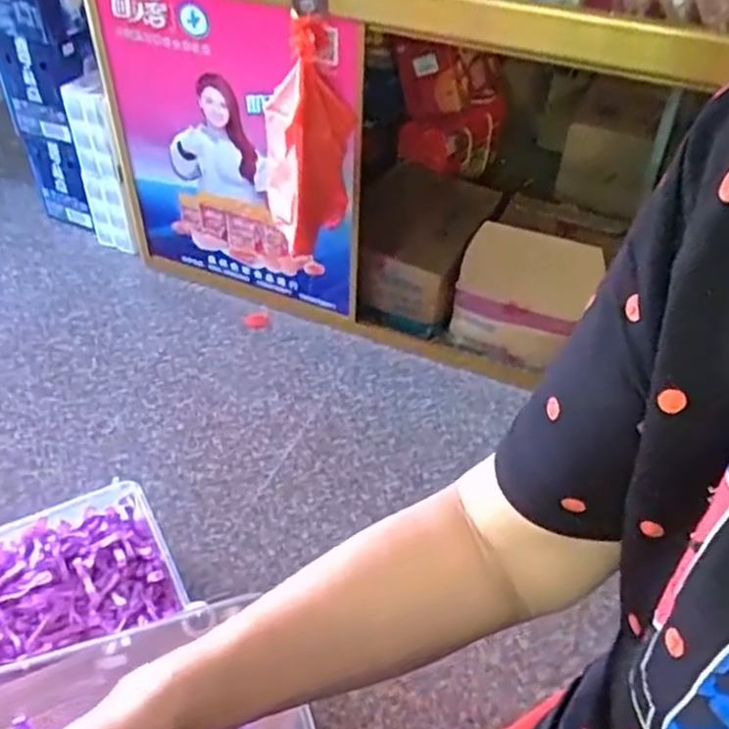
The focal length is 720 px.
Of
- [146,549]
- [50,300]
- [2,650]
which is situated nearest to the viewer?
[2,650]

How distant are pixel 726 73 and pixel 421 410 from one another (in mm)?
831

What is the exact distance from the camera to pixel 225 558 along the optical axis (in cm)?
119.4

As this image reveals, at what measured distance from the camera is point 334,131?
1.343 m

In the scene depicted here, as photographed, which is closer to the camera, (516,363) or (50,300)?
(516,363)

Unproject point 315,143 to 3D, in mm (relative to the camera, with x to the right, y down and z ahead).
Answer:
(-91, -408, 1325)

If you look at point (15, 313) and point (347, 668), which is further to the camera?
point (15, 313)

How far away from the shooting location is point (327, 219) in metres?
1.454

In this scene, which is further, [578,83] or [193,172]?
[578,83]

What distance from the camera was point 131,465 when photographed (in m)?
1.345

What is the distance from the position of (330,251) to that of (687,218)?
4.303 feet

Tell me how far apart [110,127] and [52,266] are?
37.9 cm

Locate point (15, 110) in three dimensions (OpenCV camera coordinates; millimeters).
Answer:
(-886, -645, 1802)

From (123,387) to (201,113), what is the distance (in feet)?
1.929

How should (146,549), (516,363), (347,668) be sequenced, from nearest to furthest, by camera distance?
(347,668), (146,549), (516,363)

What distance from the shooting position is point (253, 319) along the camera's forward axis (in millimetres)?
1659

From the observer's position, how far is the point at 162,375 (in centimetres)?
151.8

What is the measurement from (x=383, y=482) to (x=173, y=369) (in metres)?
0.531

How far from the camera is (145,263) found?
1853 millimetres

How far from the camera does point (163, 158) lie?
1.605m

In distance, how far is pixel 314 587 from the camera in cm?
37.6

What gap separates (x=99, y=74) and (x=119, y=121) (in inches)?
4.91

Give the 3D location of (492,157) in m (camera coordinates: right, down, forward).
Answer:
(0.392, -0.636, 2.217)
